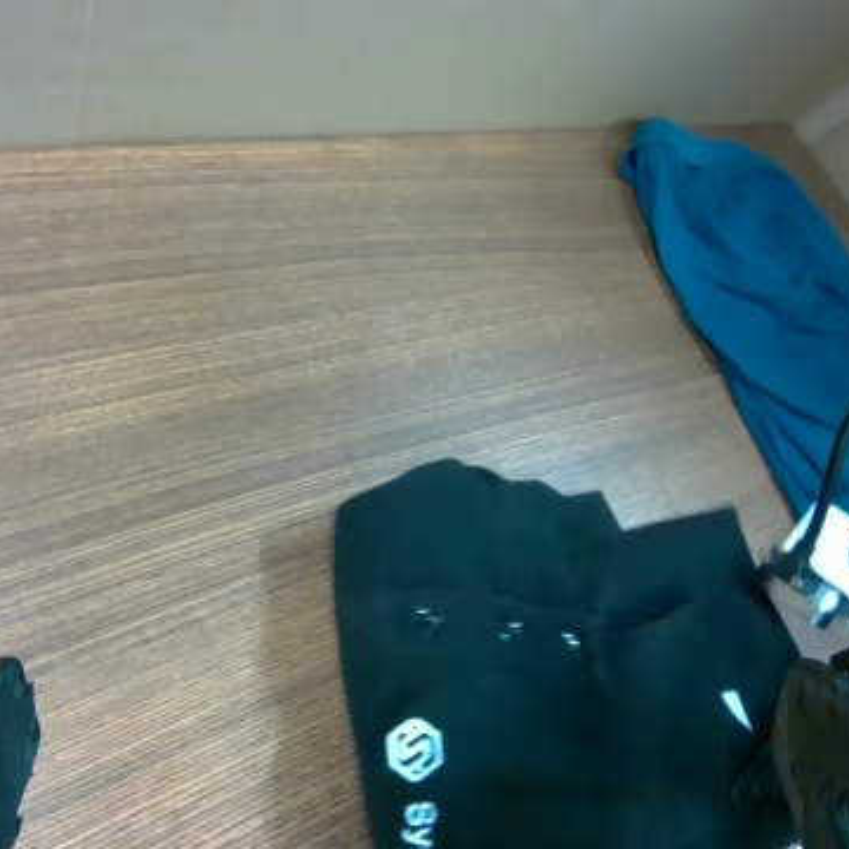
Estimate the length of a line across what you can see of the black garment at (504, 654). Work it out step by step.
Real size ~ 20.4 cm
Endpoints: (343, 654), (795, 654)
Apparent size = 795 - 343 = 452 px
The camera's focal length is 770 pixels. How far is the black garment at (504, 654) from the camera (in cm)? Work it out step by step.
Depth = focal length * real size / apparent size = 770 * 20.4 / 452 = 34.8 cm
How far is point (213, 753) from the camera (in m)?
0.327
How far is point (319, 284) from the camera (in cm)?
46.8
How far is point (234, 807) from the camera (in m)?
0.321
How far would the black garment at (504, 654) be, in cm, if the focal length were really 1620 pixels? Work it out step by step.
Depth = focal length * real size / apparent size = 1620 * 20.4 / 452 = 73.1 cm
